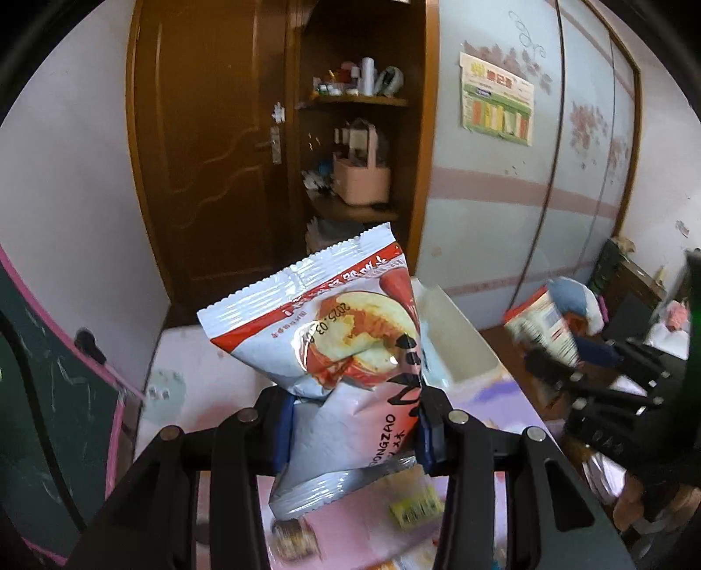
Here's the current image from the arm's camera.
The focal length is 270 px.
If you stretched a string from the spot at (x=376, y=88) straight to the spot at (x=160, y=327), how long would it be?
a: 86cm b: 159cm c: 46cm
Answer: b
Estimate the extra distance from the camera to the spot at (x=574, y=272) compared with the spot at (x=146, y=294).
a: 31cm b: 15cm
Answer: a
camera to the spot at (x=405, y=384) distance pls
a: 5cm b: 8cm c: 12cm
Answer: b
